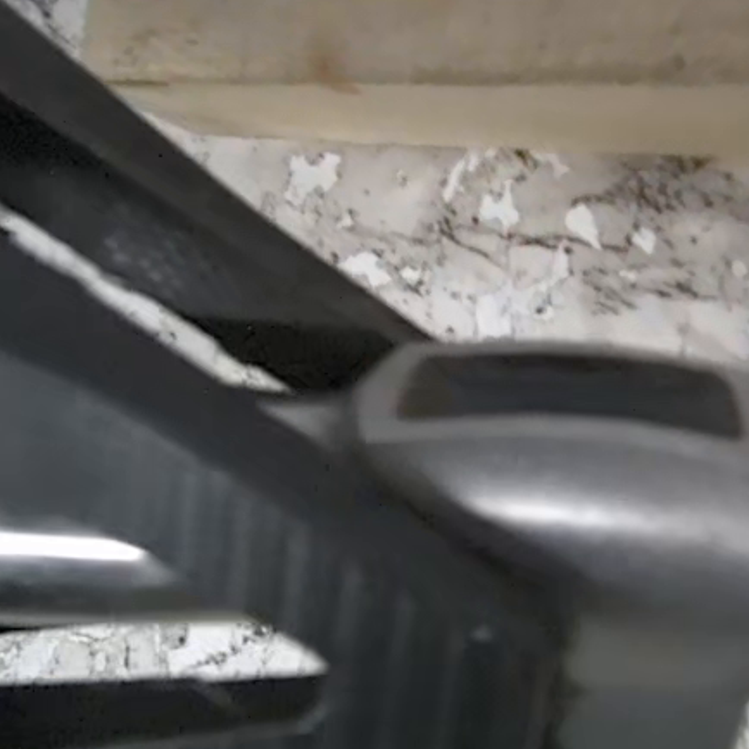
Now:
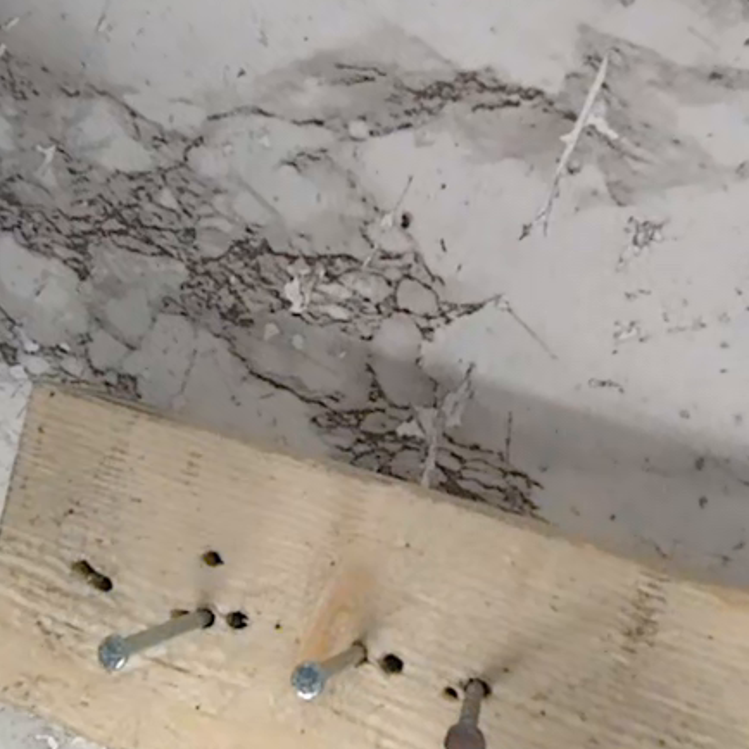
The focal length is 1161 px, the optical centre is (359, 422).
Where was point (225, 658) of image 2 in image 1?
out of view
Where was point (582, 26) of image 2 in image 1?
out of view
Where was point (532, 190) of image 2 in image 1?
out of view
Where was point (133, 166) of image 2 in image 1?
out of view
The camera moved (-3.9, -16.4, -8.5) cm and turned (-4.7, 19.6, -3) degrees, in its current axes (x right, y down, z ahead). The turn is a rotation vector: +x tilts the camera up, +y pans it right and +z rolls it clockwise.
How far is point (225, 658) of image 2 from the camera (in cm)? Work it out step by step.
Same point in image 1: out of view, so can't triangulate
Estimated depth ~ 28.7 cm
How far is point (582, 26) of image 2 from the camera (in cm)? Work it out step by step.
Same point in image 1: out of view, so can't triangulate
Estimated depth ~ 31.0 cm
